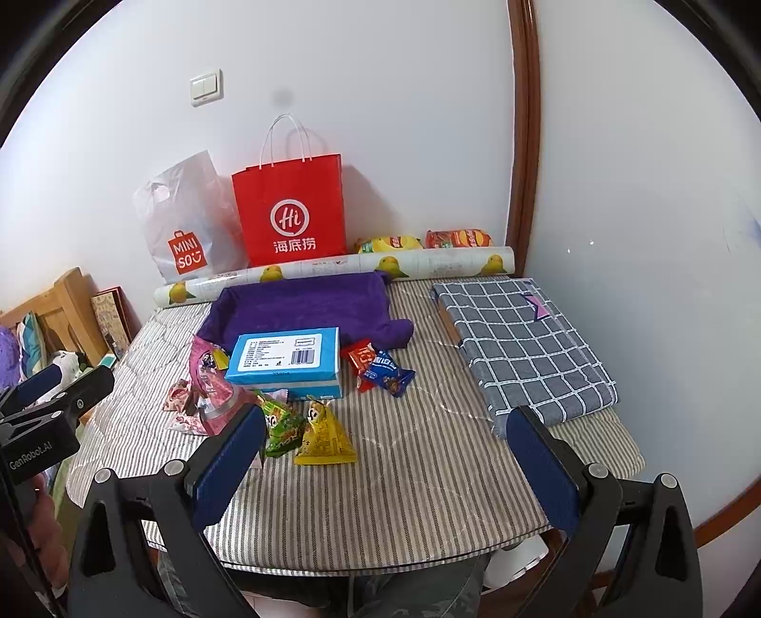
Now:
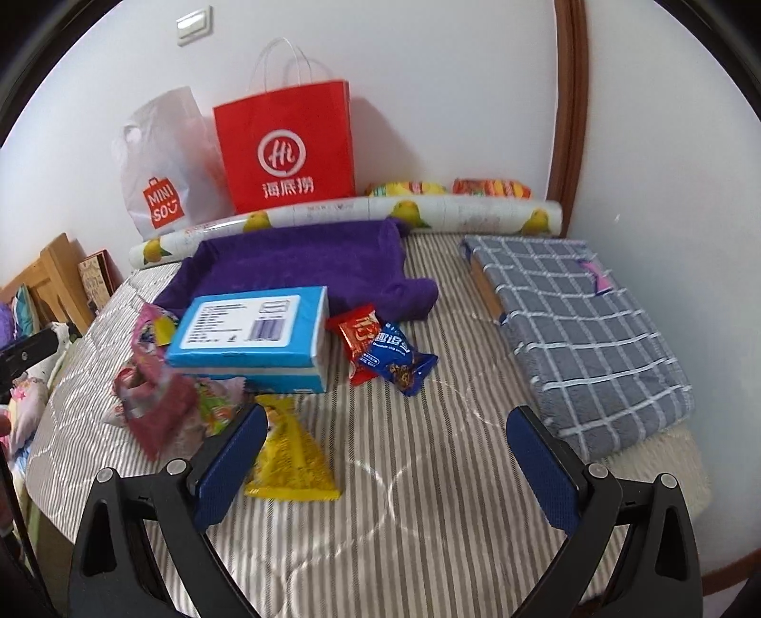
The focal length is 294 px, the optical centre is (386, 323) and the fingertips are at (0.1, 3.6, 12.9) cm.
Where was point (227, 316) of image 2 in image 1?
[270, 348]
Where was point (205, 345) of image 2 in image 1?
[258, 368]
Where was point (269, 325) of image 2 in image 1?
[304, 354]
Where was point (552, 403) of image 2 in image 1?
[490, 395]
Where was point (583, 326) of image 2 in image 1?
[521, 345]
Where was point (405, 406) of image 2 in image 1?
[394, 403]
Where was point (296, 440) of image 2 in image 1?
[331, 421]
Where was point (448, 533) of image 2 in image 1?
[428, 479]
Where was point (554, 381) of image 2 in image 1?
[492, 381]
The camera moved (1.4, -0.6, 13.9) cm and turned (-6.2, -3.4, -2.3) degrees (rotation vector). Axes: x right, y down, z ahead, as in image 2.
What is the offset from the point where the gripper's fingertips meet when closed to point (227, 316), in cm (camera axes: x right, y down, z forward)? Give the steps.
In image 1: (270, 348)
Lens distortion: too large to triangulate
Estimated depth ~ 24.7 cm
Right of the camera ~ -15.0 cm
Down from the camera ~ -0.7 cm
Offset = (right, down, depth) - fingertips = (-15.0, -0.7, 24.7) - (0.1, 3.6, 12.9) = (-15.1, -4.3, 11.8) cm
Is that point where the fingertips would close? no
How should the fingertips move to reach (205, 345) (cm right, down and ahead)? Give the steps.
In image 1: (258, 368)
Lens distortion: too large to triangulate
Estimated depth ~ 22.3 cm
Right of the camera ~ -16.0 cm
Down from the camera ~ 1.9 cm
Offset = (right, down, depth) - fingertips = (-16.0, 1.9, 22.3) - (0.1, 3.6, 12.9) = (-16.1, -1.7, 9.4) cm
Is that point where the fingertips would close? no
